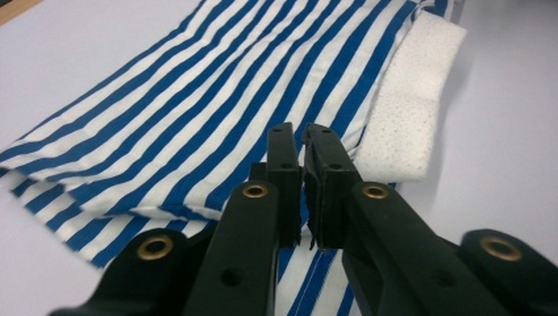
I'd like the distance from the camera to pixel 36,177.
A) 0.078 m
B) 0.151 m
B
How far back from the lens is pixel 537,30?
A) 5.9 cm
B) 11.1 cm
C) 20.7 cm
C
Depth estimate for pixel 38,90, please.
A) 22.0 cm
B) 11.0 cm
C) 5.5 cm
A
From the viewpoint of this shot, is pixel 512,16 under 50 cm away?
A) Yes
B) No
A
